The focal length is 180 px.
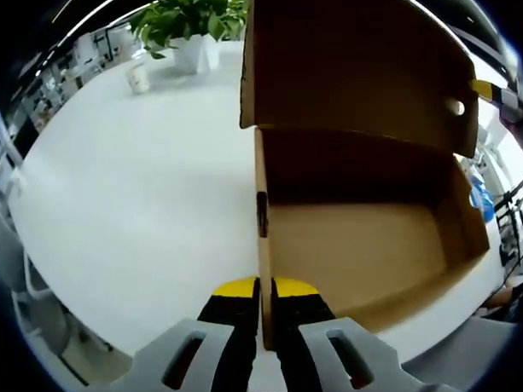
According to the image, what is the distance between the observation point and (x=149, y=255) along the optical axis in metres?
0.164

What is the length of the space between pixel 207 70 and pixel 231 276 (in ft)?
1.740

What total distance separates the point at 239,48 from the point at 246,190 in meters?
0.769

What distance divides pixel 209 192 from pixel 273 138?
4.11 inches

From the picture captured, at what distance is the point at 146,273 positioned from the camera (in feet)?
0.502

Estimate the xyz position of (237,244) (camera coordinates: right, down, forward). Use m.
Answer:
(-0.025, 0.049, 0.180)

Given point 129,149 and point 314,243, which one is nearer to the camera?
point 314,243

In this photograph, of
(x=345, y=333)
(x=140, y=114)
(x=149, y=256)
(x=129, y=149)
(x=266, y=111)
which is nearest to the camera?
(x=345, y=333)

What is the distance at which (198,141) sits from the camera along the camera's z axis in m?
0.256

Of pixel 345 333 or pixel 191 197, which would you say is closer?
pixel 345 333

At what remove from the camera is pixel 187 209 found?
196mm

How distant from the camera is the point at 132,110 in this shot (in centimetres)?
31.9

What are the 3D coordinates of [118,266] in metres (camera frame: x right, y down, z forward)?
(-0.170, 0.083, 0.151)

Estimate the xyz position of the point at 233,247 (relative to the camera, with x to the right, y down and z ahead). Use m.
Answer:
(-0.029, 0.052, 0.178)

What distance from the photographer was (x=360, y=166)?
0.173 metres

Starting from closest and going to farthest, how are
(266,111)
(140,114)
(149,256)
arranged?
(266,111) → (149,256) → (140,114)

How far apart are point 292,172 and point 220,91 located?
29.5 cm

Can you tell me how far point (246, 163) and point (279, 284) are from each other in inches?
6.86

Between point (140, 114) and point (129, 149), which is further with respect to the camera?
point (140, 114)

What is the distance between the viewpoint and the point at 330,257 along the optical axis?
0.163 metres

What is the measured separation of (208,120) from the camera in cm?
28.4

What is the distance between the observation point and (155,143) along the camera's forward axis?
9.95 inches

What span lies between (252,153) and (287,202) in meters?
0.093
